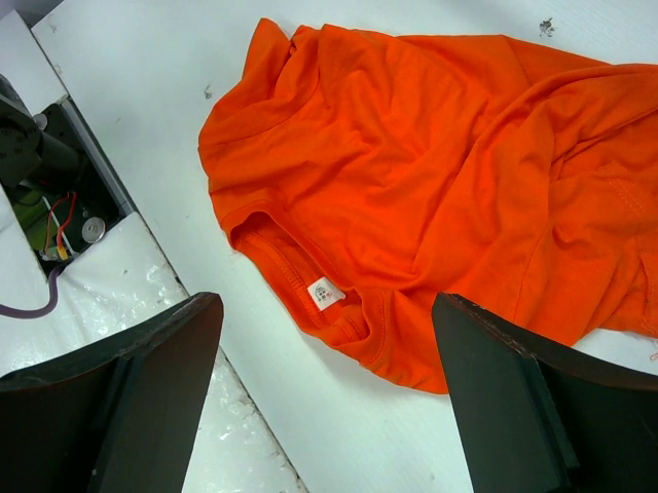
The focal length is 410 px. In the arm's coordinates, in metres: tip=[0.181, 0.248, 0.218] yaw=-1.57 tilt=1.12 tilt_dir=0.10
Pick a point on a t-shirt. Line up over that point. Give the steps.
T-shirt: at (389, 172)
Where the gripper would land: (376, 325)
Error right in the image ≈ 0.013 m
Error up in the image ≈ 0.140 m
Image right, in the arm's axes = (cos(yaw), sin(yaw)) = (cos(-1.57), sin(-1.57)) = (0.001, -1.000)
Image up, in the arm's axes = (-sin(yaw), cos(yaw)) = (1.000, 0.001)
Move = error right × image right + error up × image up = 0.013 × (0.001, -1.000) + 0.140 × (1.000, 0.001) = (0.140, -0.013) m
New position = tip + move = (0.181, 0.248) + (0.140, -0.013) = (0.321, 0.235) m
Distance to move = √(0.140² + (-0.013)²) = 0.141 m
Lined up to begin with (within 0.02 m)? 0.141 ≥ 0.02, so no
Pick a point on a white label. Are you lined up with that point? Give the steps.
White label: at (323, 292)
Where the gripper would land: (376, 325)
Error right in the image ≈ -0.053 m
Error up in the image ≈ 0.034 m
Image right, in the arm's axes = (cos(yaw), sin(yaw)) = (cos(-1.57), sin(-1.57)) = (0.001, -1.000)
Image up, in the arm's axes = (-sin(yaw), cos(yaw)) = (1.000, 0.001)
Move = error right × image right + error up × image up = -0.053 × (0.001, -1.000) + 0.034 × (1.000, 0.001) = (0.034, 0.053) m
New position = tip + move = (0.181, 0.248) + (0.034, 0.053) = (0.215, 0.301) m
Distance to move = √(0.034² + 0.053²) = 0.063 m
Lined up (within 0.02 m)? 0.063 ≥ 0.02, so no
